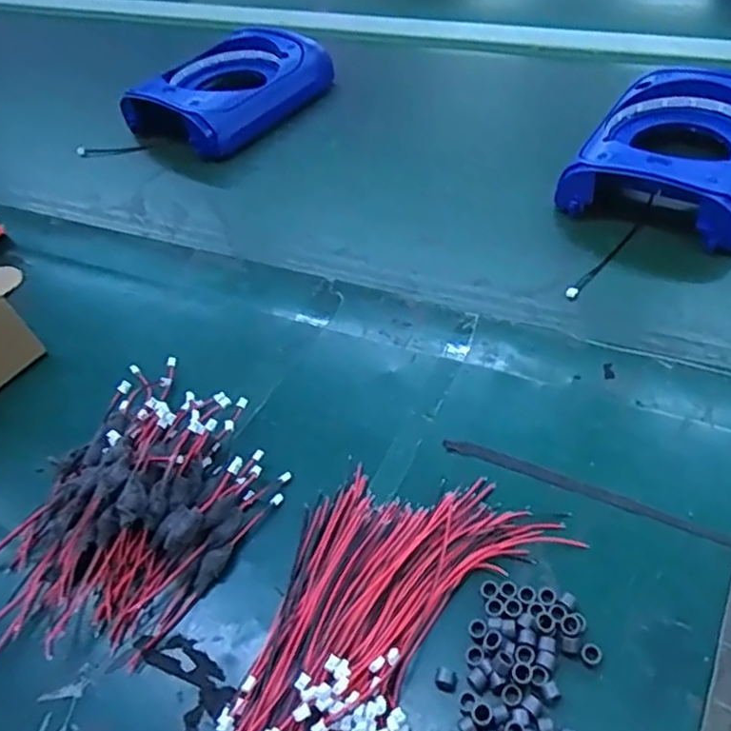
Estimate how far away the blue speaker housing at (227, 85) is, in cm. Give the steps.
Endpoints: (136, 137), (315, 41)
Actual span ≈ 25.7 cm
Span in pixels = sqrt((315 - 136)^2 + (137 - 41)^2) = 203 px
Focal length ≈ 650 px
Distance from the camera = focal length * actual span / span in pixels = 650 * 25.7 / 203 = 82.3 cm
